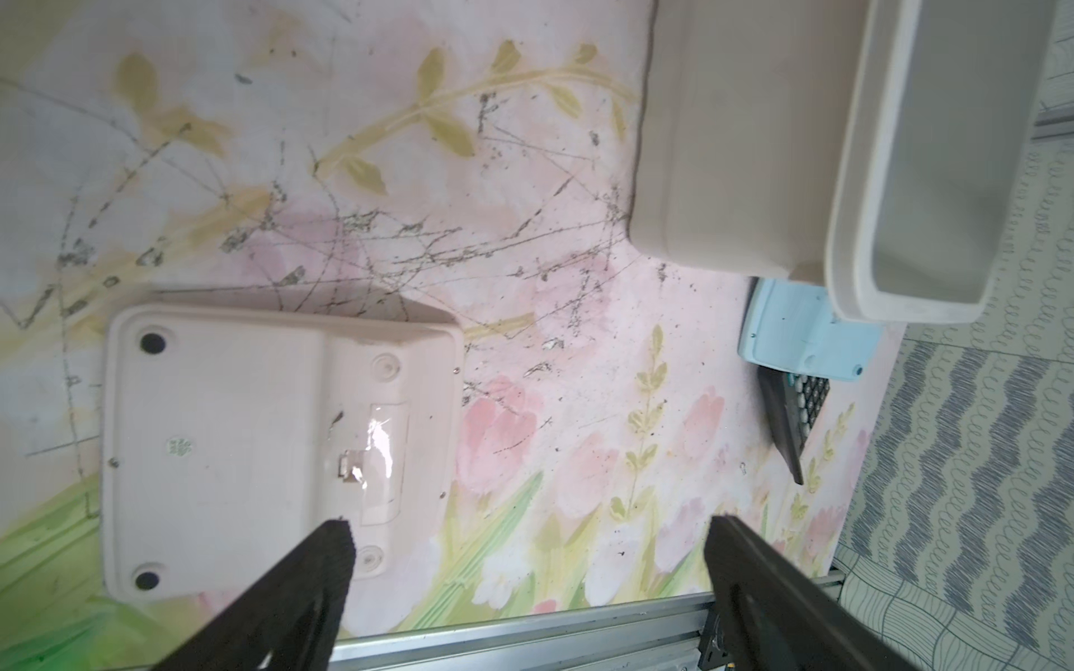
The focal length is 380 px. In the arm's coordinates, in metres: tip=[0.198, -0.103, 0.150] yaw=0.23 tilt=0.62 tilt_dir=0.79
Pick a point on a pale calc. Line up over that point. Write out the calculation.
Pale calc: at (232, 442)
Going straight down, the gripper lands at: (418, 407)
Offset right in the picture ≈ -0.073 m
Offset up in the picture ≈ -0.002 m
Picture right, in the arm's axes = (cos(yaw), sin(yaw)) = (cos(0.23), sin(0.23)) = (0.974, 0.228)
Picture up, in the arm's axes = (-sin(yaw), cos(yaw)) = (-0.228, 0.974)
Move = offset right * picture right + offset up * picture up = -0.073 * (0.974, 0.228) + (-0.002) * (-0.228, 0.974) = (-0.071, -0.019) m
Target = tip + move = (0.198, -0.103) + (-0.071, -0.019) = (0.127, -0.122) m
Distance to move = sqrt((-0.071)^2 + (-0.019)^2) = 0.073 m
Lined up before moving (within 0.02 m)? 0.073 >= 0.02, so no
